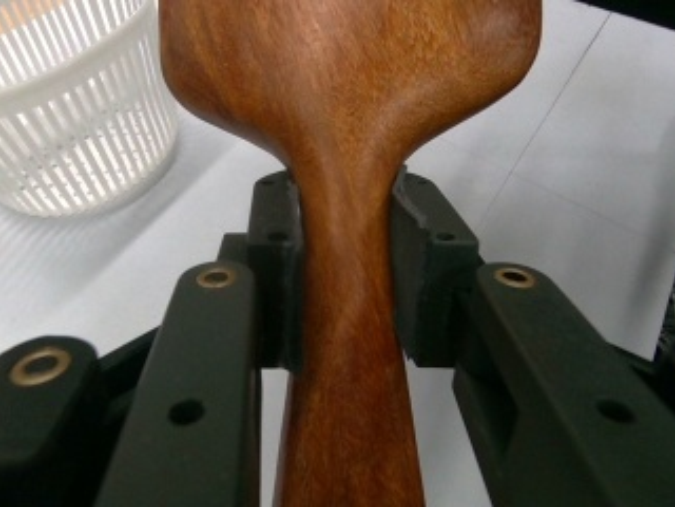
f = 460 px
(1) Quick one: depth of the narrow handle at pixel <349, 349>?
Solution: roughly 9 centimetres
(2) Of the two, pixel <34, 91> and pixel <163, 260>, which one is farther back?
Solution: pixel <163, 260>
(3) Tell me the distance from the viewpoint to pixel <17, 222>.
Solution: roughly 26 centimetres
